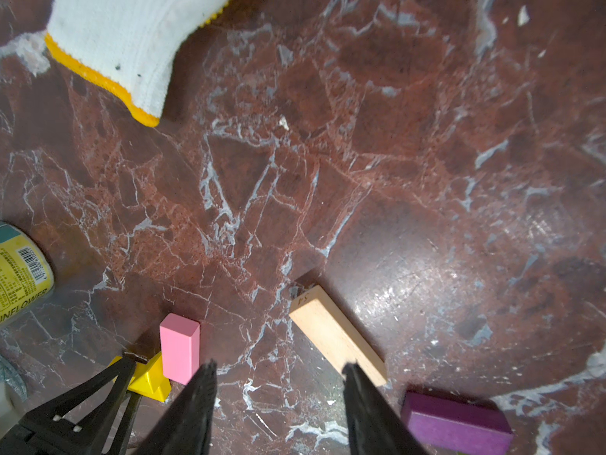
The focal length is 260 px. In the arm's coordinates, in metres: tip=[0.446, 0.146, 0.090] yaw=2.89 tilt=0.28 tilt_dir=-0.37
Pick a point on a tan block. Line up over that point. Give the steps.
Tan block: pixel (335, 334)
Spot straight below the gripper: (314, 258)
Offset right in the picture ≈ 0.018 m
Offset up in the picture ≈ -0.042 m
Picture right, in the arm's axes = (cos(yaw), sin(yaw)) = (cos(2.89), sin(2.89)) = (-0.969, 0.249)
Picture up, in the arm's axes = (-sin(yaw), cos(yaw)) = (-0.249, -0.969)
Move = offset right * picture right + offset up * picture up = 0.018 * (-0.969, 0.249) + (-0.042) * (-0.249, -0.969) = (-0.007, 0.045) m
New position = tip + move = (0.446, 0.146) + (-0.007, 0.045) = (0.439, 0.191) m
Distance to move = sqrt((-0.007)^2 + 0.045^2) = 0.046 m
Lined up to begin with (within 0.02 m)? 0.046 >= 0.02, so no
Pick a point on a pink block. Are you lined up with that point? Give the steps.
Pink block: pixel (180, 347)
Spot straight below the gripper: (314, 258)
Offset right in the picture ≈ -0.104 m
Offset up in the picture ≈ -0.087 m
Picture right, in the arm's axes = (cos(yaw), sin(yaw)) = (cos(2.89), sin(2.89)) = (-0.969, 0.249)
Picture up, in the arm's axes = (-sin(yaw), cos(yaw)) = (-0.249, -0.969)
Move = offset right * picture right + offset up * picture up = -0.104 * (-0.969, 0.249) + (-0.087) * (-0.249, -0.969) = (0.122, 0.058) m
New position = tip + move = (0.446, 0.146) + (0.122, 0.058) = (0.568, 0.204) m
Distance to move = sqrt(0.122^2 + 0.058^2) = 0.135 m
Lined up (within 0.02 m)? 0.135 >= 0.02, so no
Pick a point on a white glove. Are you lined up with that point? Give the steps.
White glove: pixel (126, 51)
Spot straight below the gripper: (314, 258)
Offset right in the picture ≈ -0.102 m
Offset up in the picture ≈ 0.107 m
Picture right, in the arm's axes = (cos(yaw), sin(yaw)) = (cos(2.89), sin(2.89)) = (-0.969, 0.249)
Picture up, in the arm's axes = (-sin(yaw), cos(yaw)) = (-0.249, -0.969)
Move = offset right * picture right + offset up * picture up = -0.102 * (-0.969, 0.249) + 0.107 * (-0.249, -0.969) = (0.072, -0.129) m
New position = tip + move = (0.446, 0.146) + (0.072, -0.129) = (0.518, 0.017) m
Distance to move = sqrt(0.072^2 + (-0.129)^2) = 0.148 m
Lined up (within 0.02 m)? 0.148 >= 0.02, so no
